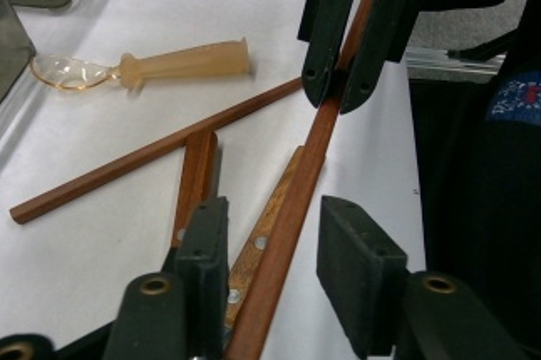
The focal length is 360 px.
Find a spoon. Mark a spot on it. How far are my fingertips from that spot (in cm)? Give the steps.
Where the fingertips would meet: pixel (275, 225), depth ≈ 11.4 cm
Spoon: pixel (216, 59), depth ≈ 21.7 cm
Ahead = object depth − fingertip depth = 21.7 − 11.4 = 10.3 cm
Right of the fingertips ≈ -2.6 cm
Down from the fingertips ≈ -9.2 cm
Total distance = √(ahead² + right² + down²) = √(10.3² + (-2.6)² + (-9.2)²) = 14.1 cm
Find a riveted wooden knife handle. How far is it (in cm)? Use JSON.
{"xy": [245, 265], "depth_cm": 15.4}
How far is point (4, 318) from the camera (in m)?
0.155
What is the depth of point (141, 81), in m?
0.224
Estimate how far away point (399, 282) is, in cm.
7.1
